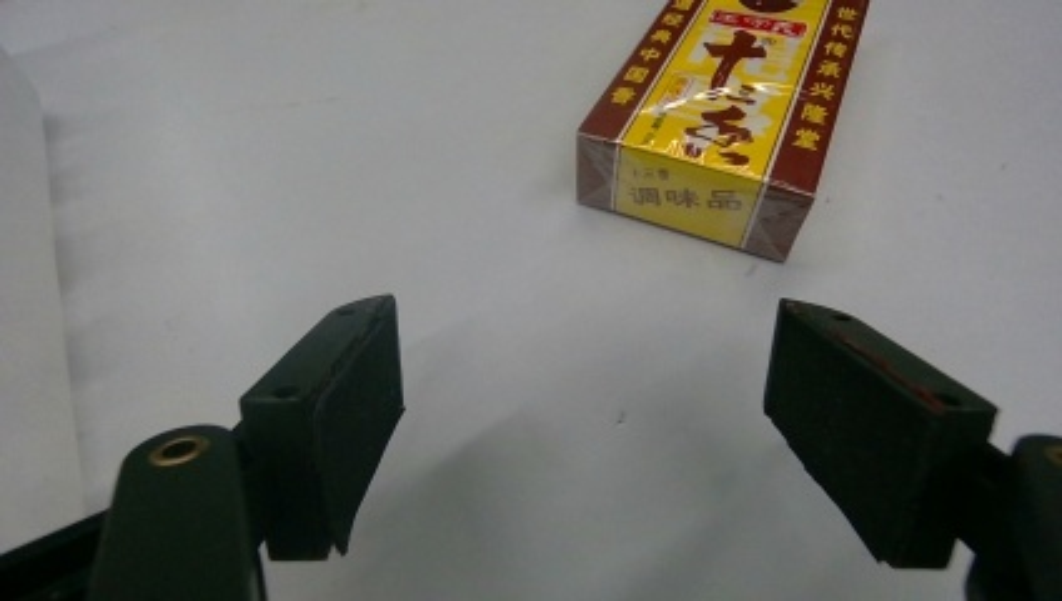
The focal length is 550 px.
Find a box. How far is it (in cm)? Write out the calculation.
Pixel: (705, 131)
Endpoints: (616, 73), (830, 133)
Apparent size = √((830 − 616)² + (133 − 73)²) = 222 px
Actual size ≈ 5.8 cm
Depth = focal length × actual size ÷ apparent size = 550 × 5.8 ÷ 222 = 14.4 cm
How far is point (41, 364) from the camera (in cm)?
12.9
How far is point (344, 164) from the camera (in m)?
0.172
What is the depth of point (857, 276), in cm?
13.6
